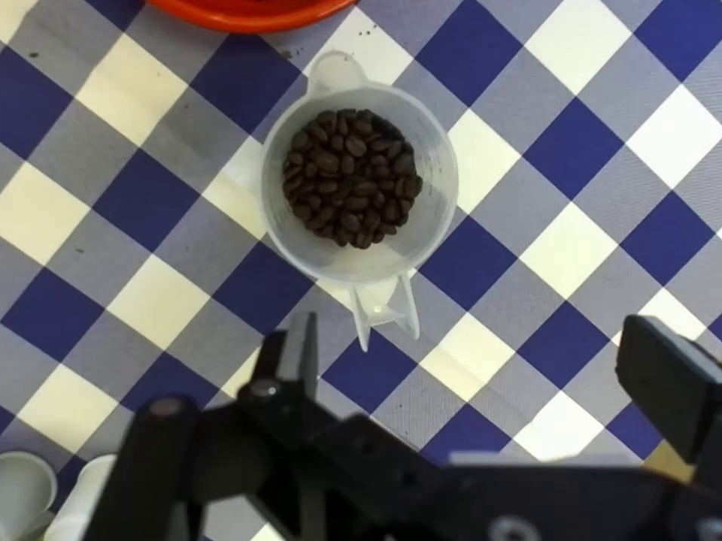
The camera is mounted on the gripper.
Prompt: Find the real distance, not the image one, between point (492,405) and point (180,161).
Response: 23.7 centimeters.

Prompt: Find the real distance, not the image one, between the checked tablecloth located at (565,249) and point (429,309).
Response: 8.8 centimeters.

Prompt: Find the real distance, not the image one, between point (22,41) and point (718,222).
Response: 40.0 centimeters.

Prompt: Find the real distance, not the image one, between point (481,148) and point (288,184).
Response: 11.2 centimeters.

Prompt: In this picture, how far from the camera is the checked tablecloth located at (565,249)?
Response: 32.7 centimeters.

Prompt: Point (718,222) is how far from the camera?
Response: 32.9 centimeters.

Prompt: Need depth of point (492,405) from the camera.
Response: 34.8 centimeters.

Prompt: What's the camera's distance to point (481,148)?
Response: 31.1 centimeters.

